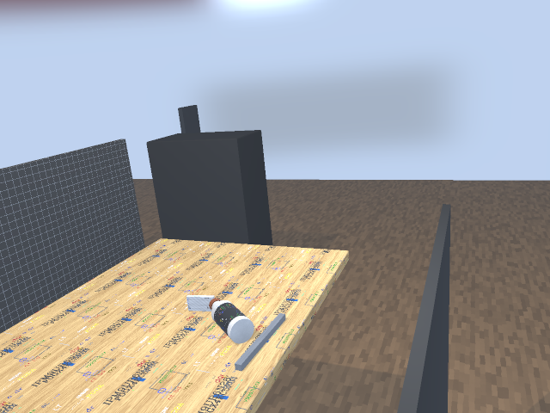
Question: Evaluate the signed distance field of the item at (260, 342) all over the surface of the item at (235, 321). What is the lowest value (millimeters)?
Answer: About 17 mm.

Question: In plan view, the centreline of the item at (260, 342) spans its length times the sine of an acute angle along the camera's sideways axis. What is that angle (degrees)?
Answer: About 28°.

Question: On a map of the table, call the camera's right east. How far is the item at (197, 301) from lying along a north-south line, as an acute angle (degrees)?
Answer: About 76°.

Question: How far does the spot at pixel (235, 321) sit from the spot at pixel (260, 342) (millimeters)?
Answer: About 64 mm.

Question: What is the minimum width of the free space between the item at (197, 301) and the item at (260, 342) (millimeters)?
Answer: About 161 mm.

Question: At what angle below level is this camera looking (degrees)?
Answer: About 16°.

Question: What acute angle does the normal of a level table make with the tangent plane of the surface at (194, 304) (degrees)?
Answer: About 0°.

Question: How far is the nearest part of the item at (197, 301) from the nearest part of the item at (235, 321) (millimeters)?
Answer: About 14 mm.

